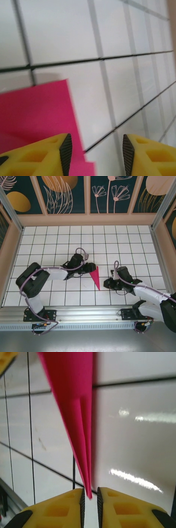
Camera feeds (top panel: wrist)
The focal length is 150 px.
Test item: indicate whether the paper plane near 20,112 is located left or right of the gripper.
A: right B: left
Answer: B
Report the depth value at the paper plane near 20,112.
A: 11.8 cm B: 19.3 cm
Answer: A
